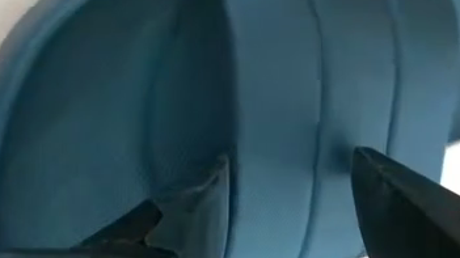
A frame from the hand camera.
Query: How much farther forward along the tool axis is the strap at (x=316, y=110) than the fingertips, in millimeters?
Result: That'd be 8 millimeters.
